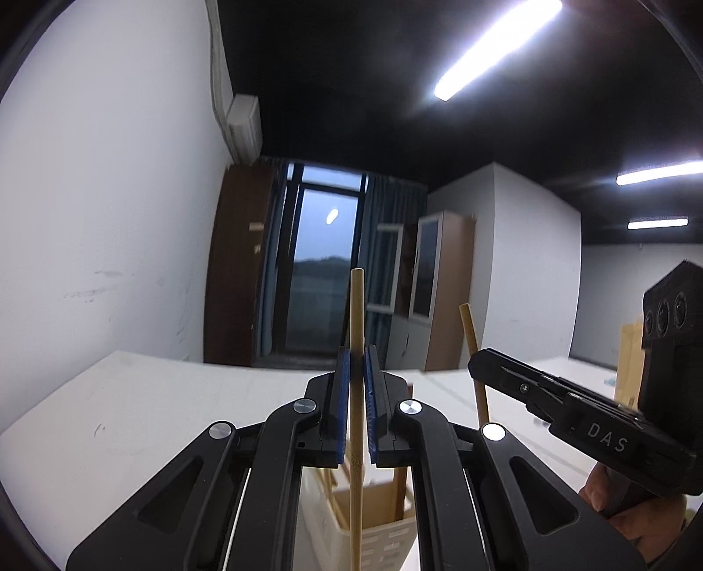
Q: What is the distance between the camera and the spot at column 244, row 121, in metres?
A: approx. 1.57 m
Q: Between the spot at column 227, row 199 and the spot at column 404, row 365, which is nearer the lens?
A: the spot at column 227, row 199
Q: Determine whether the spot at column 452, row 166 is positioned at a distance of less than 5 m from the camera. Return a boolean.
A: true
